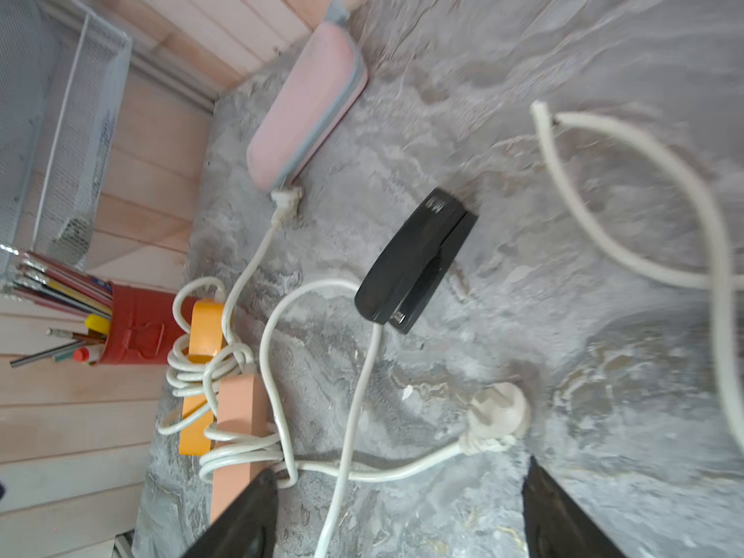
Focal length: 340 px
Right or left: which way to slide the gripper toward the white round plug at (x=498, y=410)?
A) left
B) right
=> B
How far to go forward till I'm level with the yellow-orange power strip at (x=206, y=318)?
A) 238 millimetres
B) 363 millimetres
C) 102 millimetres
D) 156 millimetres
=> A
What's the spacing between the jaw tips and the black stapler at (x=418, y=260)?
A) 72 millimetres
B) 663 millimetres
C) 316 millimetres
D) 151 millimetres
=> D
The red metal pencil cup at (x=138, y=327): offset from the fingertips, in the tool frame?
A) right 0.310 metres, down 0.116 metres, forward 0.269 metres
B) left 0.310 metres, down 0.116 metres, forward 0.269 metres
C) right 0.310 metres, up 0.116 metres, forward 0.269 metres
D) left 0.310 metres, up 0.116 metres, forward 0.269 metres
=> B
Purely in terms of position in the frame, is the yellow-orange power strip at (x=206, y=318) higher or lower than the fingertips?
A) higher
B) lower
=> A
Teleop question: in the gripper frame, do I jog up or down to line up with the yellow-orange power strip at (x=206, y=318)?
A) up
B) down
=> B
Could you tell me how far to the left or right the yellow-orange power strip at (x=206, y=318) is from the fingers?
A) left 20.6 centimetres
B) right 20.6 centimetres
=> A
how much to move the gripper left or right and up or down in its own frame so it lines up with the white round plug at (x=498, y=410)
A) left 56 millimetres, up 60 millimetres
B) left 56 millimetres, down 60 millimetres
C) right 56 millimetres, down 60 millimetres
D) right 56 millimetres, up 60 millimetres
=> C
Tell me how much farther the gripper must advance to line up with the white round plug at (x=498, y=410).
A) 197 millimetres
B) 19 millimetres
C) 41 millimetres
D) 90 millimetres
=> D
